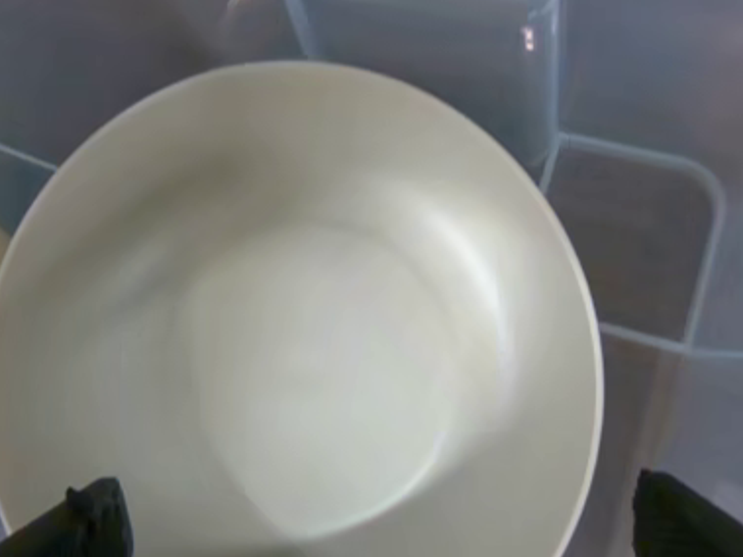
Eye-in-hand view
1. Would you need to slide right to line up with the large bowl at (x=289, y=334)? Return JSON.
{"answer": false}
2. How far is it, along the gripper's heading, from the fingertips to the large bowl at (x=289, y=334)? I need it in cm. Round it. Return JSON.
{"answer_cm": 14}
